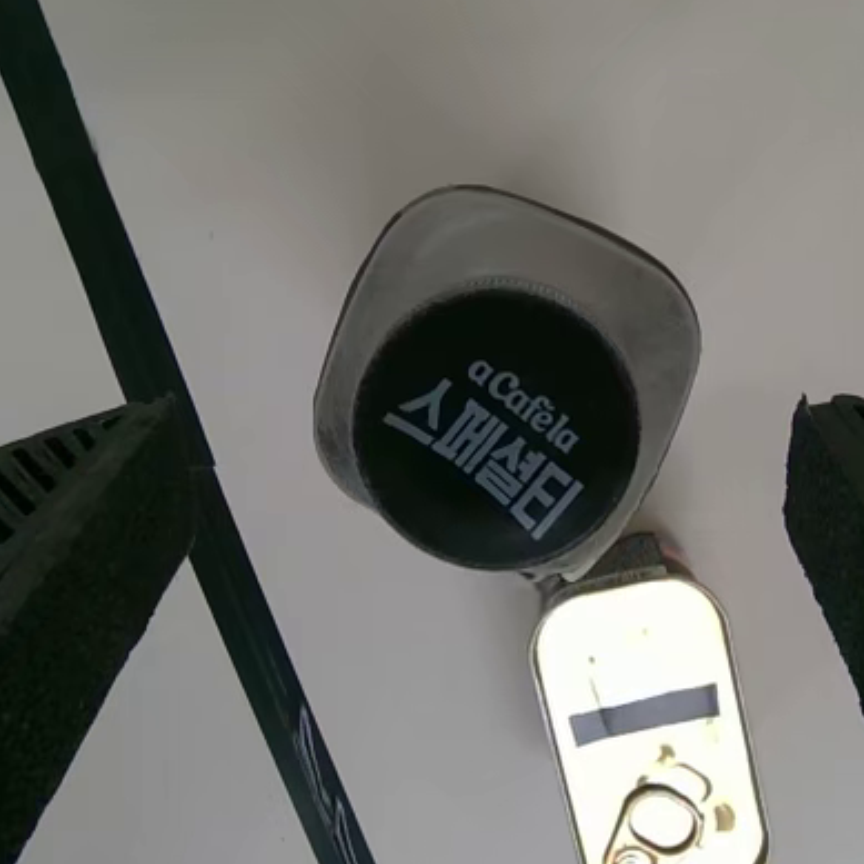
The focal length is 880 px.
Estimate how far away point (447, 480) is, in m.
0.117
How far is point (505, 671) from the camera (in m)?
0.293
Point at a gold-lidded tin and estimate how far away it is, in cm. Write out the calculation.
Position in the image: (631, 656)
Opposite edges: (557, 752), (743, 710)
Size in the image = √((743 - 557)² + (752 - 710)²) = 191 px
Actual size ≈ 5.5 cm
Distance from the camera = focal length × actual size / size in the image = 880 × 5.5 / 191 = 25.3 cm
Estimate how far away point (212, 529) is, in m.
0.285
